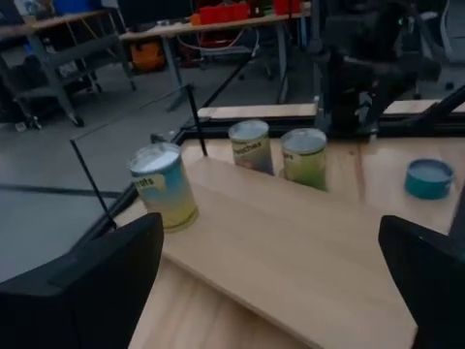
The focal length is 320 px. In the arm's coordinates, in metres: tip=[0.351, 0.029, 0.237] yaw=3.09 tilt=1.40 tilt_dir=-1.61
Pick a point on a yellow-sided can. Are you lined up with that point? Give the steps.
Yellow-sided can: pixel (302, 141)
Where the gripper would land if lowered straight down: below the picture
Offset right in the picture ≈ 0.053 m
Offset up in the picture ≈ 0.341 m
Picture right, in the arm's axes = (cos(yaw), sin(yaw)) = (cos(3.09), sin(3.09)) = (-0.999, 0.052)
Picture up, in the arm's axes = (-sin(yaw), cos(yaw)) = (-0.052, -0.999)
Move = offset right × picture right + offset up × picture up = 0.053 × (-0.999, 0.052) + 0.341 × (-0.052, -0.999) = (-0.071, -0.338) m
New position = tip + move = (0.351, 0.029) + (-0.071, -0.338) = (0.280, -0.309) m
Length of the move = √((-0.071)² + (-0.338)²) = 0.345 m
Lined up (within 0.02 m)? 0.345 ≥ 0.02, so no
